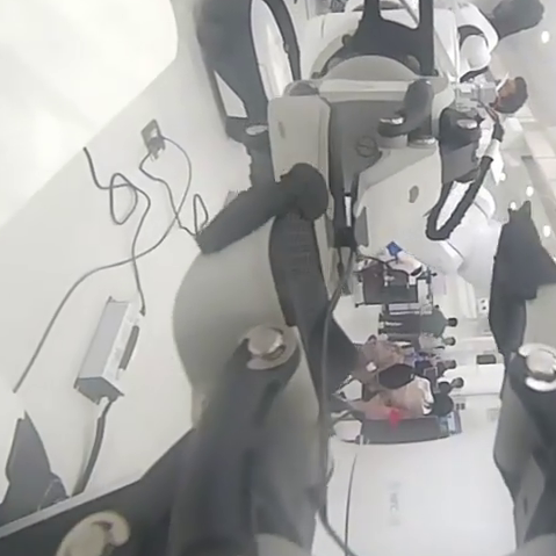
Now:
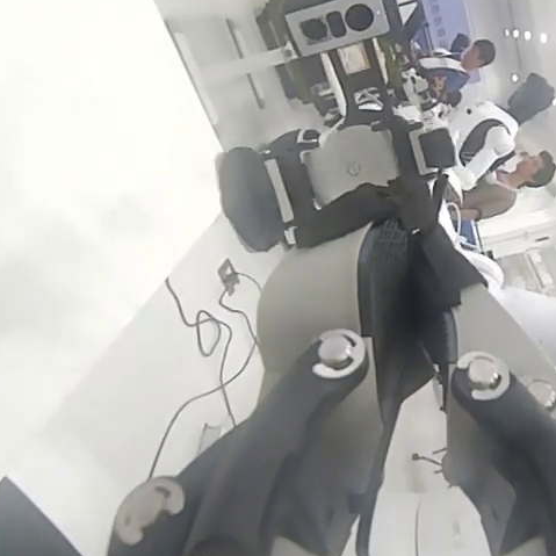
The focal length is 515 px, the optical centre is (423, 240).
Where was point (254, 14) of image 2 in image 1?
out of view
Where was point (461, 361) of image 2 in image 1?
moved
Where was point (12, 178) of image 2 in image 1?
out of view
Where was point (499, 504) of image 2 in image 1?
on the gripper
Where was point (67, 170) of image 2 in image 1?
out of view
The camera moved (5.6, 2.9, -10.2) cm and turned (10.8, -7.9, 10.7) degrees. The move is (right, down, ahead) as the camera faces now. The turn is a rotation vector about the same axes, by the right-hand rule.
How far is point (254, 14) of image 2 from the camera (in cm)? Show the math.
Same point in image 1: out of view, so can't triangulate
Estimated depth ≈ 317.4 cm
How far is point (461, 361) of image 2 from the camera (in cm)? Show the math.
Same point in image 1: it moved, so can't triangulate
Estimated depth ≈ 9.4 cm
